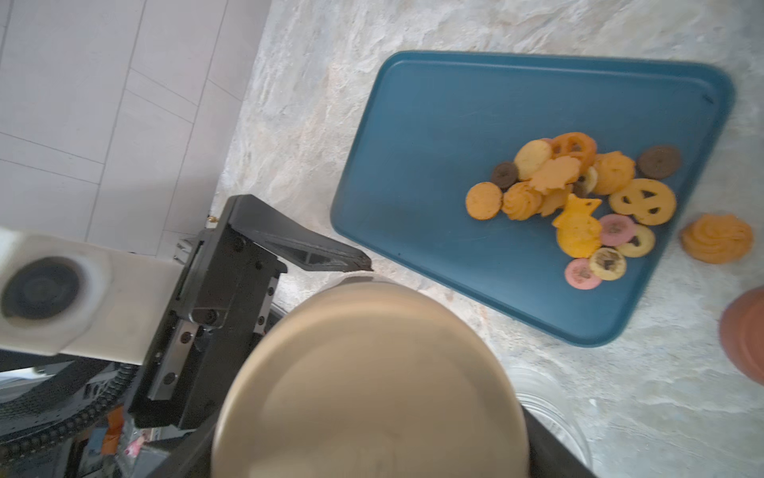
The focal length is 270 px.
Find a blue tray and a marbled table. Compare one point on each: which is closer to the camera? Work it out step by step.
Blue tray: at (433, 144), depth ≈ 37.2 cm
Marbled table: at (330, 62), depth ≈ 48.0 cm
Depths: 37.2 < 48.0
Answer: blue tray
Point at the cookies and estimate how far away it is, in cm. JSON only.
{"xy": [578, 198], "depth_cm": 25.8}
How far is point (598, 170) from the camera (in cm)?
26.7
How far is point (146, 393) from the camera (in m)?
0.132
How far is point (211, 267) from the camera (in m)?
0.141
